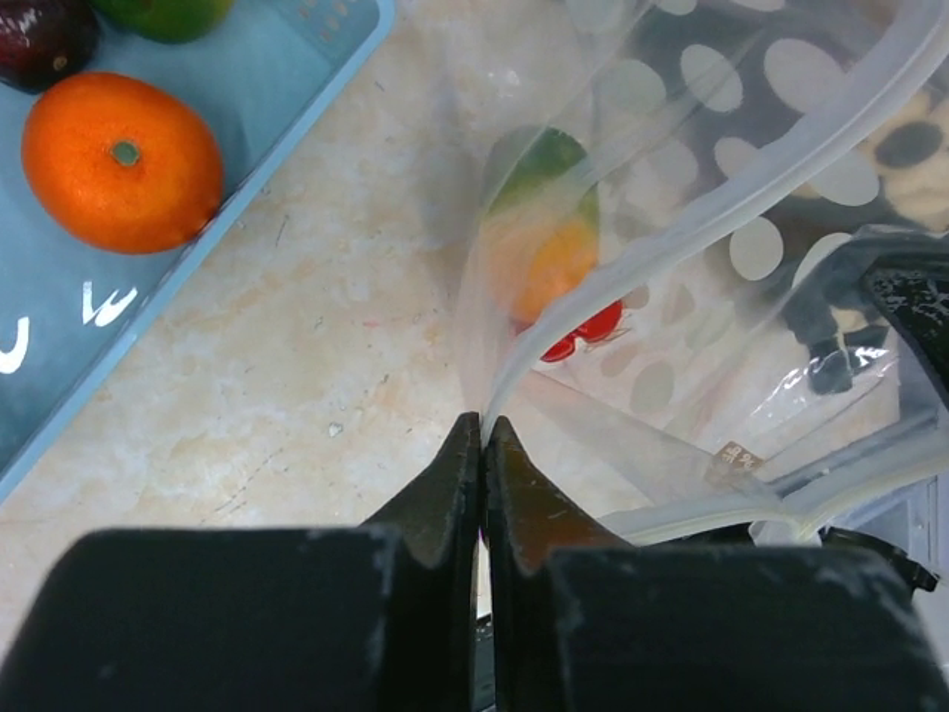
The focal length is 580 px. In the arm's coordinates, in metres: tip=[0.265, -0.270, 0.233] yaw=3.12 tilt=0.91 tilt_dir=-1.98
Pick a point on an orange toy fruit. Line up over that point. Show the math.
Orange toy fruit: pixel (123, 163)
Spot straight below the gripper: (327, 373)
Offset right in the picture ~ -0.096 m
Offset up in the picture ~ 0.096 m
Picture right, in the arm's axes = (cos(yaw), sin(yaw)) = (cos(3.12), sin(3.12)) = (-1.000, 0.022)
Picture up, in the arm's axes = (-sin(yaw), cos(yaw)) = (-0.022, -1.000)
Move = offset right * picture right + offset up * picture up = -0.096 * (-1.000, 0.022) + 0.096 * (-0.022, -1.000) = (0.094, -0.098) m
New position = tip + move = (0.265, -0.270) + (0.094, -0.098) = (0.359, -0.368) m
Length of the move = sqrt(0.094**2 + (-0.098)**2) = 0.136 m
Already lined up (within 0.02 m)? 0.136 >= 0.02, so no
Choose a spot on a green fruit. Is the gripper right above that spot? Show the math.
Green fruit: pixel (163, 21)
Spot straight below the gripper: (327, 373)
Offset right in the picture ~ -0.081 m
Offset up in the picture ~ 0.164 m
Picture right, in the arm's axes = (cos(yaw), sin(yaw)) = (cos(3.12), sin(3.12)) = (-1.000, 0.022)
Picture up, in the arm's axes = (-sin(yaw), cos(yaw)) = (-0.022, -1.000)
Move = offset right * picture right + offset up * picture up = -0.081 * (-1.000, 0.022) + 0.164 * (-0.022, -1.000) = (0.077, -0.166) m
New position = tip + move = (0.265, -0.270) + (0.077, -0.166) = (0.342, -0.436) m
Length of the move = sqrt(0.077**2 + (-0.166)**2) = 0.183 m
Lined up (within 0.02 m)? 0.183 >= 0.02, so no
